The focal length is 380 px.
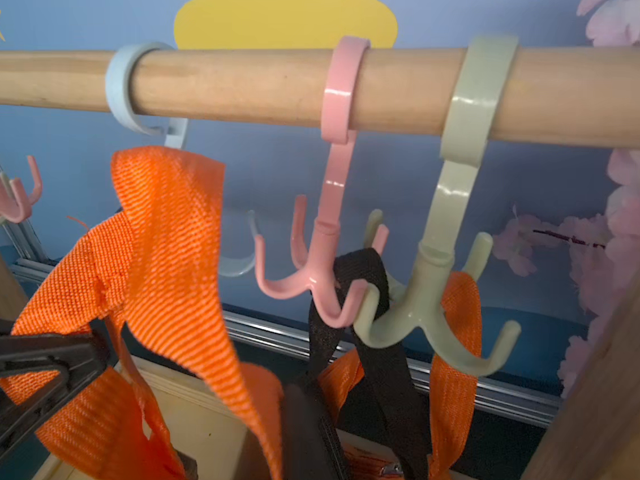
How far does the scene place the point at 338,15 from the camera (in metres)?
0.376

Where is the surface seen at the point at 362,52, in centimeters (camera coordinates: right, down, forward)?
(1.3, -5.8, 12.4)

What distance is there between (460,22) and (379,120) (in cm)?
29.4

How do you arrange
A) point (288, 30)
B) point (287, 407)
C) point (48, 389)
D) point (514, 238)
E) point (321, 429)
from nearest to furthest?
point (287, 407) < point (48, 389) < point (321, 429) < point (288, 30) < point (514, 238)

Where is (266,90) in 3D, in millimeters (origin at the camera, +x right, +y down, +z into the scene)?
(-20, -52, 136)

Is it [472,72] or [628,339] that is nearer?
[472,72]

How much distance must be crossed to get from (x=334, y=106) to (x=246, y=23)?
1.101 ft

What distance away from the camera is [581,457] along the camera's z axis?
228 mm

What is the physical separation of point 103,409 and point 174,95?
14.9 cm

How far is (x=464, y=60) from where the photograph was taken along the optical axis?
4.62 inches

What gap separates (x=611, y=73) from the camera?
112mm

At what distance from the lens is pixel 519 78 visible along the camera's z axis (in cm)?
11.5

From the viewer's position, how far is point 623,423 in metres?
0.193

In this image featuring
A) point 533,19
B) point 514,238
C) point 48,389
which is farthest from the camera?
point 514,238

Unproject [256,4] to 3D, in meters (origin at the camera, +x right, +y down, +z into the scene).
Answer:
(-0.069, -0.236, 0.384)

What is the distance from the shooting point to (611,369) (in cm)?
20.4

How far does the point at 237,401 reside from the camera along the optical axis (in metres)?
0.084

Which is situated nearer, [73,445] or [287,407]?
[287,407]

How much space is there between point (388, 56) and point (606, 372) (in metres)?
0.180

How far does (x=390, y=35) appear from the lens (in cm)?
37.8

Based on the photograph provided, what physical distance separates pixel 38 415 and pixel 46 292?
0.047 meters

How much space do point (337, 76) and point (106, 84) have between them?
0.103 m

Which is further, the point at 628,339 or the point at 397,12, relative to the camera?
the point at 397,12
